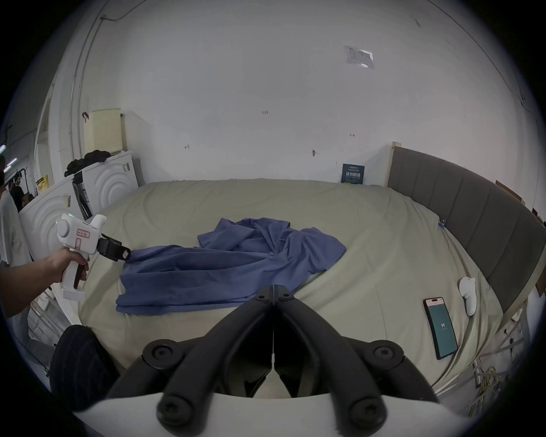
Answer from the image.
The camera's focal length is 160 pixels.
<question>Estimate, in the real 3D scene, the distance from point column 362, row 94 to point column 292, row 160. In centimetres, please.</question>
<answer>I get 72.7 centimetres.</answer>
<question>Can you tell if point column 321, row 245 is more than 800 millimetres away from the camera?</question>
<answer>no</answer>
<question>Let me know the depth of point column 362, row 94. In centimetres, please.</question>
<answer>78.1 centimetres from the camera.</answer>
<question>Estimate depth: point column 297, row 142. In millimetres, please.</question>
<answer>Maybe 1021 millimetres.</answer>
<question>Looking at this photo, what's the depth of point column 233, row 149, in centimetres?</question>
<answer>It's roughly 108.4 centimetres from the lens.</answer>
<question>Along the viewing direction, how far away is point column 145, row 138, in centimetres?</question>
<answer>About 107.0 centimetres from the camera.</answer>
